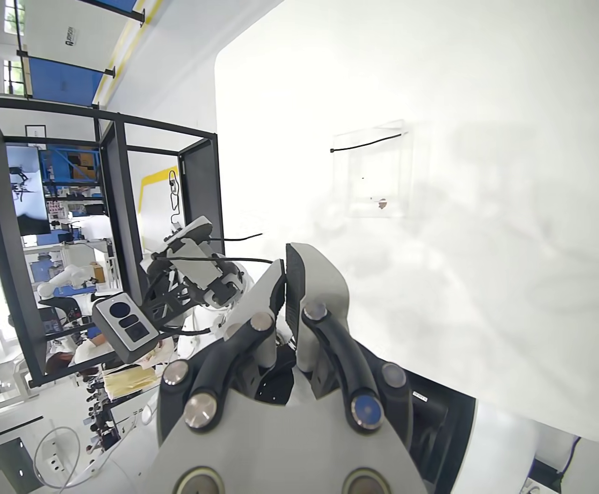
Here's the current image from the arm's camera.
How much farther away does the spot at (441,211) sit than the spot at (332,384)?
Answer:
about 8.0 inches
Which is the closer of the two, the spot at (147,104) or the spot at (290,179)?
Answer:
the spot at (290,179)
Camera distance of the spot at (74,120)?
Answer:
about 119.0 inches
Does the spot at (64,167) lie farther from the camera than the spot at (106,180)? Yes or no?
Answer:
yes
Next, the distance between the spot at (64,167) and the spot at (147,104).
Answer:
about 70.1 inches
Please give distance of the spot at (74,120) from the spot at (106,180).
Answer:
about 138.4 inches
